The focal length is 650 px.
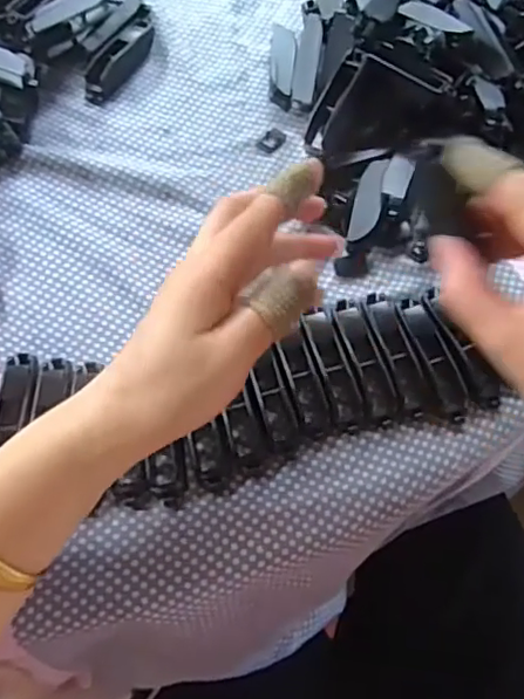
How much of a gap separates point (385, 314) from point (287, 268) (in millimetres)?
111

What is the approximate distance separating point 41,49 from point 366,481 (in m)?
0.376

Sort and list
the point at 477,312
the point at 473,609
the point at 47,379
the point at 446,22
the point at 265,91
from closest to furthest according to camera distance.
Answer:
the point at 477,312 → the point at 47,379 → the point at 446,22 → the point at 265,91 → the point at 473,609

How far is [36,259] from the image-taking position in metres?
0.417

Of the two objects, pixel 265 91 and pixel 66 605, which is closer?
pixel 66 605

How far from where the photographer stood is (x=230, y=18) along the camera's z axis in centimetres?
49.8

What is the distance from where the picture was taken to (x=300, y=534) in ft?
1.082

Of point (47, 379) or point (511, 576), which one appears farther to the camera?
point (511, 576)

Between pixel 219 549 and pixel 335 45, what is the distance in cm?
33.3

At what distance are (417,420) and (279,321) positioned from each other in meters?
0.124

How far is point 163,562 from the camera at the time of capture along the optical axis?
13.00 inches

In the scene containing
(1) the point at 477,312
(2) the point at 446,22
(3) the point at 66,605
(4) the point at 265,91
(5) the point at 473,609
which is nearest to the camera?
(1) the point at 477,312

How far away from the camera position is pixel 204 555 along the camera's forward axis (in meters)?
0.330

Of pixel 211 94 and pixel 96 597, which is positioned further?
pixel 211 94

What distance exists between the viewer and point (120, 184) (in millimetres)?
432

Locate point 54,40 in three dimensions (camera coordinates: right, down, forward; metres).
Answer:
(-0.145, -0.222, 0.476)

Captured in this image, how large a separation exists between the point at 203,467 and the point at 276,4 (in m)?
0.374

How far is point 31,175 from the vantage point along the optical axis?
1.440 feet

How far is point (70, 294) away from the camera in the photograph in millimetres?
408

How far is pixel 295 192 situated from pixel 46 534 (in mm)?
174

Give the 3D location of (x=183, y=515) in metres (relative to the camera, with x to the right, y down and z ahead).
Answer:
(-0.037, 0.082, 0.338)

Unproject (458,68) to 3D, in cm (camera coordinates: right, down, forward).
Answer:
(13.2, -18.7, 41.1)

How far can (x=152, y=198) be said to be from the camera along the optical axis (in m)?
0.427
